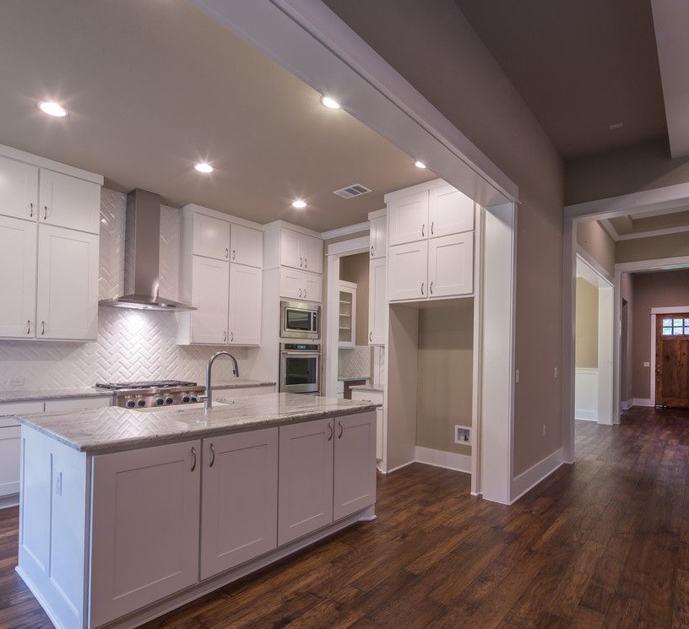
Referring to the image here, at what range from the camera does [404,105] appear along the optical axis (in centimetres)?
208

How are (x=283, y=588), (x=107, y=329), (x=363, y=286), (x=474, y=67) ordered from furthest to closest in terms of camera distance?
(x=363, y=286) > (x=107, y=329) > (x=474, y=67) > (x=283, y=588)

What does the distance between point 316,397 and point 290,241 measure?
8.78 feet

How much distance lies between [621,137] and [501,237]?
5.60 ft

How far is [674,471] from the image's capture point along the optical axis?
451cm

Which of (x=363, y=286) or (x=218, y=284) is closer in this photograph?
(x=218, y=284)

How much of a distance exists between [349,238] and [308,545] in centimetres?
386

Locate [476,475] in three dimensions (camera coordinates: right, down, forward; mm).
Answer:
(1122, 1372, 3741)

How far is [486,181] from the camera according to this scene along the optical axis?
3.04 meters

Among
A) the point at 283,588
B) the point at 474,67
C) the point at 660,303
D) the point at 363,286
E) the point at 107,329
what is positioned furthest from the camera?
the point at 660,303

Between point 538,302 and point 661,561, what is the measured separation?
2169 mm

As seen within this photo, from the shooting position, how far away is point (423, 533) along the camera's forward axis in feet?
9.61

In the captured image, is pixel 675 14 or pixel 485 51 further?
pixel 485 51

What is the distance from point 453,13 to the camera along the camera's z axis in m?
2.59

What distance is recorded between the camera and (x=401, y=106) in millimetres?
2077

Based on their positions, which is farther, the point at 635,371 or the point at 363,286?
the point at 635,371

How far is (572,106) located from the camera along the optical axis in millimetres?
3682

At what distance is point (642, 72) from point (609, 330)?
503cm

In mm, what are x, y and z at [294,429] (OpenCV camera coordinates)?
(-286, 654, 2498)

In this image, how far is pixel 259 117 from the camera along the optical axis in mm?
3028

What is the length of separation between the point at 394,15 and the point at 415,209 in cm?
227

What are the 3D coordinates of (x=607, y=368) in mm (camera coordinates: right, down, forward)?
(4255, 878, 7155)

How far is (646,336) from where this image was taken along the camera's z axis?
32.2ft
